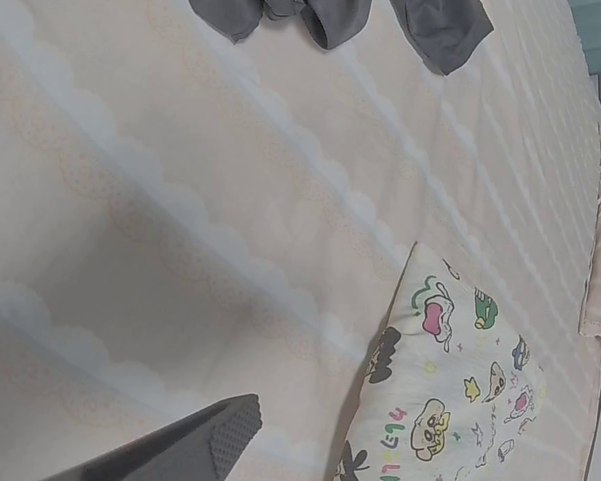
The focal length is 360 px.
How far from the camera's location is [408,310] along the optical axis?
0.815 feet

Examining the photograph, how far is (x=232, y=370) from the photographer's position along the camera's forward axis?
7.40 inches

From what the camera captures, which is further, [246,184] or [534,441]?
[534,441]

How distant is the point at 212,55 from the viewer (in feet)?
0.60

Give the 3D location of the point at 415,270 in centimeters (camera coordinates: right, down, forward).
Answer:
(8.7, 2.3, 26.7)

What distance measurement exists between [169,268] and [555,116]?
696 millimetres

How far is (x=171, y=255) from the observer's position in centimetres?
17.3

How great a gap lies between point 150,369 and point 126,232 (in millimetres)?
61

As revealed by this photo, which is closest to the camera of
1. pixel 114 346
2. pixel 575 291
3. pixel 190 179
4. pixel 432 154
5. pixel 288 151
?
pixel 114 346

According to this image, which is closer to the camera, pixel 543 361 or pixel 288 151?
pixel 288 151

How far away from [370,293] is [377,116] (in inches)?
5.07

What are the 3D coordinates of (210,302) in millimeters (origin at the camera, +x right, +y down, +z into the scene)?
(-45, 30, 183)

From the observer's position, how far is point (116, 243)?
159 mm

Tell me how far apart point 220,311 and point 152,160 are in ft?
0.26

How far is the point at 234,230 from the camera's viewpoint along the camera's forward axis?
0.19 metres

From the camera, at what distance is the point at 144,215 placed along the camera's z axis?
0.17 m

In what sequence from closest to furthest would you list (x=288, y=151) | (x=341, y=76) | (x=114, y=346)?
(x=114, y=346), (x=288, y=151), (x=341, y=76)

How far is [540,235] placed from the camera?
460mm

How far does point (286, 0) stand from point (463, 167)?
0.23m

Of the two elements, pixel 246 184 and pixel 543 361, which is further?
pixel 543 361

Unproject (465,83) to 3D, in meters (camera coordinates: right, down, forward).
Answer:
(0.162, -0.167, 0.326)

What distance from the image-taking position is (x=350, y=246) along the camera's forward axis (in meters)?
0.24

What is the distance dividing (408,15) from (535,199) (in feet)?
1.14
